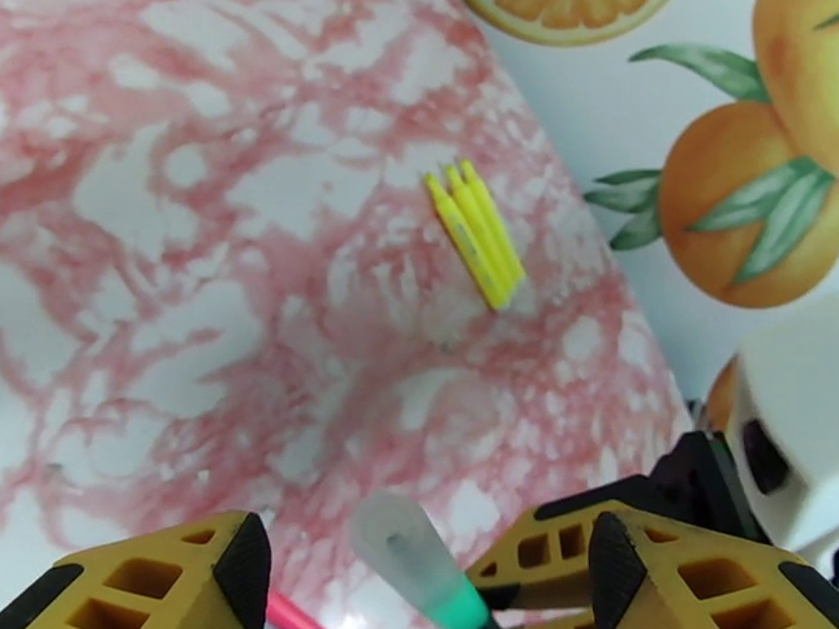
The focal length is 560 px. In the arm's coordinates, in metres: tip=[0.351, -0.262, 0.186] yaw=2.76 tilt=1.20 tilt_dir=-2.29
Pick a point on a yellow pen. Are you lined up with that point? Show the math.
Yellow pen: at (472, 255)
Where the gripper would land if lowered vertically: (393, 546)
Gap right in the image ≈ 0.185 m
Gap up in the image ≈ 0.240 m
Image right, in the arm's axes = (cos(yaw), sin(yaw)) = (cos(2.76), sin(2.76)) = (-0.928, 0.372)
Image up, in the arm's axes = (-sin(yaw), cos(yaw)) = (-0.372, -0.928)
Move = gap right * image right + gap up * image up = 0.185 * (-0.928, 0.372) + 0.240 * (-0.372, -0.928) = (-0.261, -0.154) m
Goal = tip + move = (0.351, -0.262) + (-0.261, -0.154) = (0.090, -0.416) m
Length of the move = sqrt((-0.261)^2 + (-0.154)^2) = 0.303 m
Lined up (within 0.02 m)? 0.303 >= 0.02, so no
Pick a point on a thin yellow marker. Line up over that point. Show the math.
Thin yellow marker: at (461, 193)
Where the gripper would land if lowered vertically: (393, 546)
Gap right in the image ≈ 0.174 m
Gap up in the image ≈ 0.297 m
Image right, in the arm's axes = (cos(yaw), sin(yaw)) = (cos(2.76), sin(2.76)) = (-0.928, 0.372)
Image up, in the arm's axes = (-sin(yaw), cos(yaw)) = (-0.372, -0.928)
Move = gap right * image right + gap up * image up = 0.174 * (-0.928, 0.372) + 0.297 * (-0.372, -0.928) = (-0.272, -0.211) m
Goal = tip + move = (0.351, -0.262) + (-0.272, -0.211) = (0.079, -0.473) m
Length of the move = sqrt((-0.272)^2 + (-0.211)^2) = 0.344 m
Lined up already (within 0.02 m)? 0.344 >= 0.02, so no
